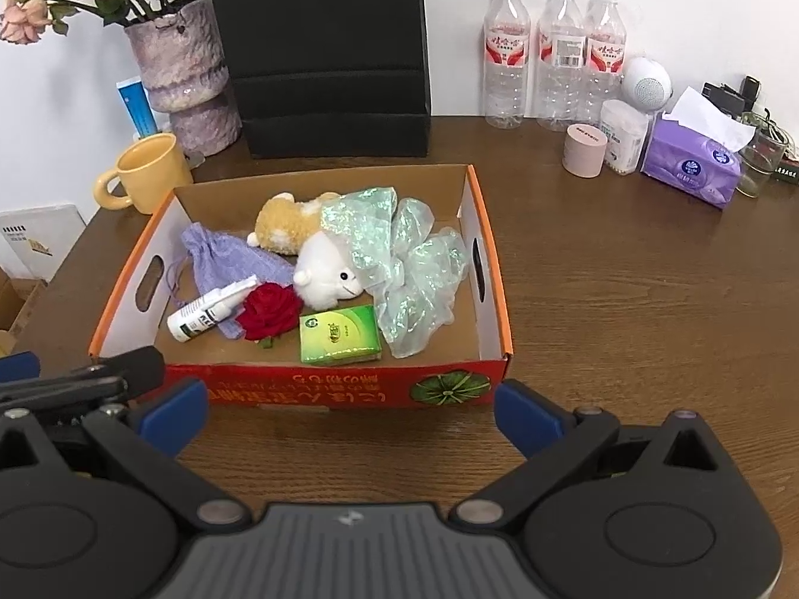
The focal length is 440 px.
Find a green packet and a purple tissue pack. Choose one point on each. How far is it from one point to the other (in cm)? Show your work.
Green packet: pixel (339, 335), depth ≈ 36.3 cm
Purple tissue pack: pixel (691, 166), depth ≈ 43.0 cm
Offset across the image ≈ 48.5 cm
Depth offset = 43.0 − 36.3 = 6.7 cm
Distance = √(offset across the image² + depth offset²) = √(48.5² + 6.7²) = 49.0 cm
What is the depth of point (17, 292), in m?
1.240
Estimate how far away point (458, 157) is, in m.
0.562
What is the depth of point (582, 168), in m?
0.494
